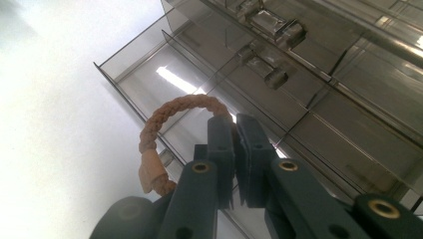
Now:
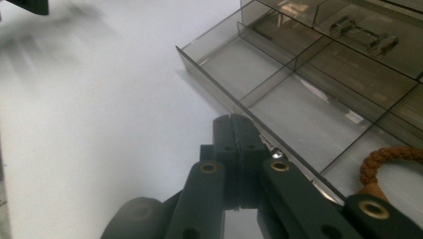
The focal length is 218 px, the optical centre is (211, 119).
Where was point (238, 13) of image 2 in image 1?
[164, 19]
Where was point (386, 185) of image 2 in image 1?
hidden
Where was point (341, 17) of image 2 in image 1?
[245, 44]
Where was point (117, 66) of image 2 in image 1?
[38, 76]
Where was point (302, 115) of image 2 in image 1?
hidden
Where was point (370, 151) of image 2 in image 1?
hidden
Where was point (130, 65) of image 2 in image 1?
[53, 75]
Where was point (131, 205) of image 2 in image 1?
on the gripper
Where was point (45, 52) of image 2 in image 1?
out of view
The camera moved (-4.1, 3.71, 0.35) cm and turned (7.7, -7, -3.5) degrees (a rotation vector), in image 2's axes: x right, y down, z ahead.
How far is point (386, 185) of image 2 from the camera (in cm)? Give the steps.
Same point in image 1: hidden, so can't triangulate
Depth ≈ 12.9 cm
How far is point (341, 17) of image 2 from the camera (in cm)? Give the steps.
Same point in image 1: (245, 44)
Lens distortion: small
With the camera's turn undone = (245, 44) rotated by (-7.7, 7, 3.5) degrees = (275, 77)
Disparity in x = 275 − 341 = -66 px
Pixels from centre = 275 − 211 = 64 px
Depth = (focal length × move right − pixels from centre × move ahead) / disparity = (218 × (-4.1) − 64 × 0.35) / (-66) = (-893.8 − 22.4) / (-66) = -916.2 / (-66) = 13.9 cm
